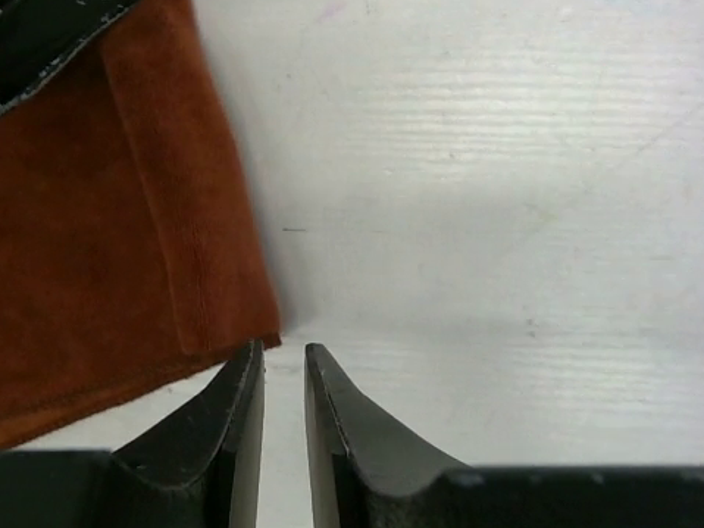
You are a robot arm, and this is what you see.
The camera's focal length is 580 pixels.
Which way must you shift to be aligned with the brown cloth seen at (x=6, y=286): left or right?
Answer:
Confirmed: left.
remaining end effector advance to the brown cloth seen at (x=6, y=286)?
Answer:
Estimated 8.6 cm.
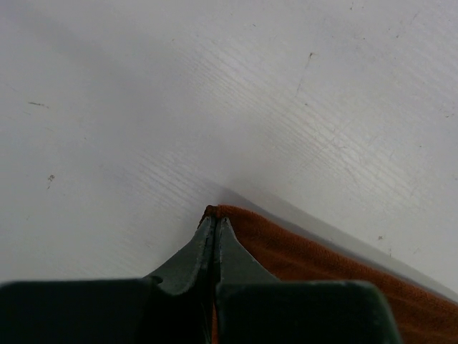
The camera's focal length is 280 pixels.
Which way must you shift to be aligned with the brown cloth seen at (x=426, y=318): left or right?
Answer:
Confirmed: right.
